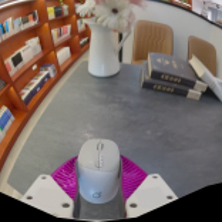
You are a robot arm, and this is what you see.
1. How far away does the grey round tabletop near (151, 128) sit from the point where this was shot in inches? Leave out the unit.
12.0
2. From where the camera is, is the point at (128, 113) the more distant one compared to the point at (95, 54)?
No
3. What's the range from the camera to the point at (113, 5) in inches? Leave out the unit.
10.0
4. What's the distance to the point at (90, 72) from the camera position in inches? Leave out the unit.
18.3
5. Checking: how far is the point at (191, 50) from my camera right now in inches? Leave out the unit.
30.3
